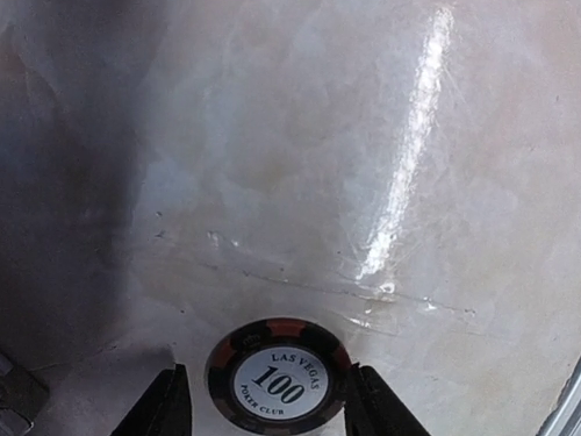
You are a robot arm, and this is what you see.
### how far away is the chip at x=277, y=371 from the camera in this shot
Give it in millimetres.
Around 101 mm.

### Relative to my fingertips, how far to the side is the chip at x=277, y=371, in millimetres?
Right by 3 mm.

